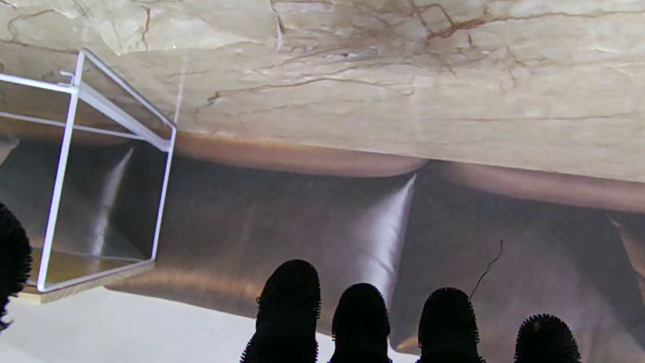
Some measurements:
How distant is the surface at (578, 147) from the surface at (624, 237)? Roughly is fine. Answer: 15 centimetres
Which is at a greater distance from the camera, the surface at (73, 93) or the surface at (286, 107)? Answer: the surface at (286, 107)
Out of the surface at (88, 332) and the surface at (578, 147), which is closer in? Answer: the surface at (578, 147)
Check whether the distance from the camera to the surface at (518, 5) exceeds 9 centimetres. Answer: yes
